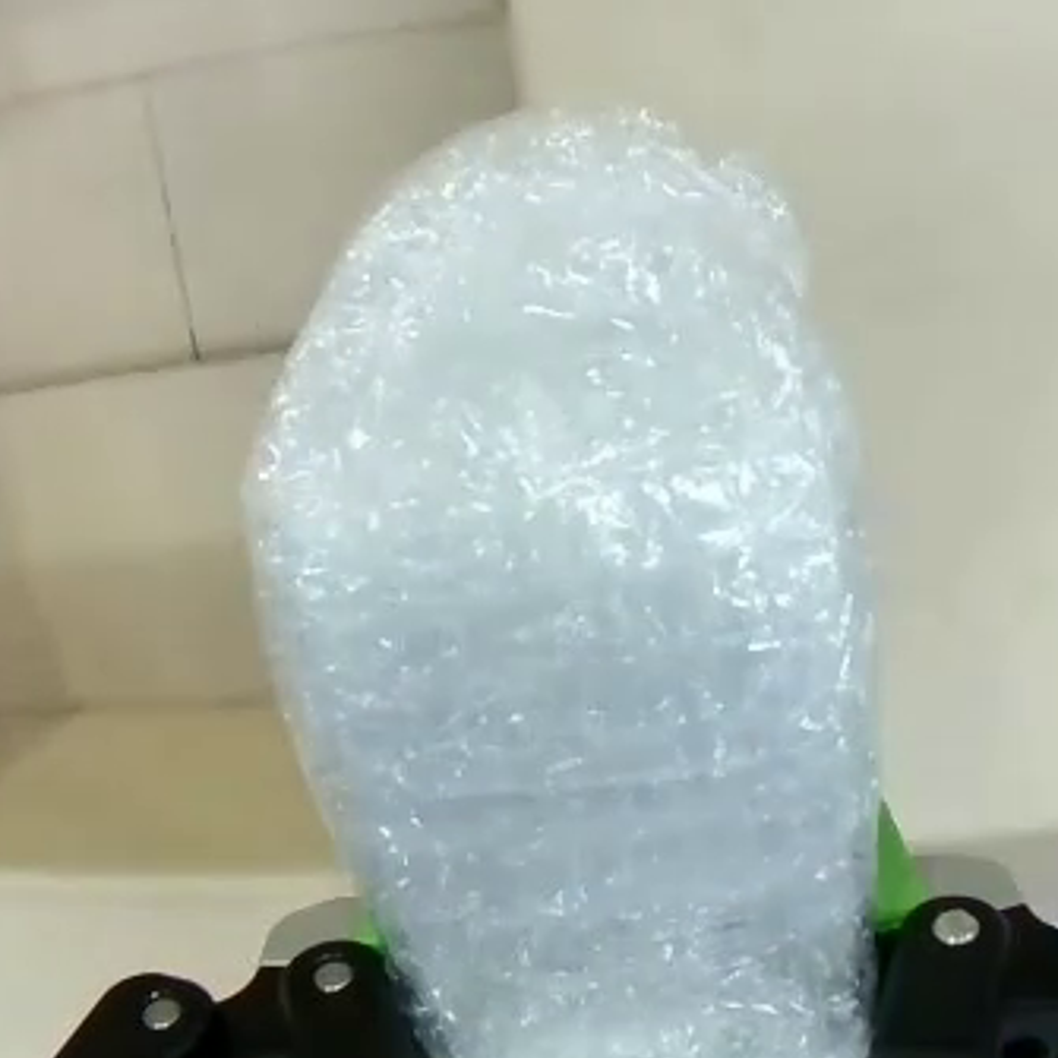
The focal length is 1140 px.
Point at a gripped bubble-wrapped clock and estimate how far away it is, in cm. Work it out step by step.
Pixel: (576, 633)
Edge pixels: (276, 679), (871, 630)
Size in pixels = sqrt((871 - 276)^2 + (679 - 630)^2) = 597 px
Actual size: about 5.3 cm
Distance from the camera = focal length * actual size / size in pixels = 1140 * 5.3 / 597 = 10.1 cm
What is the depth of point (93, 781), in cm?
35.6
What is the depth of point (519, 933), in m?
0.105
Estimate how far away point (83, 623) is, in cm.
38.9
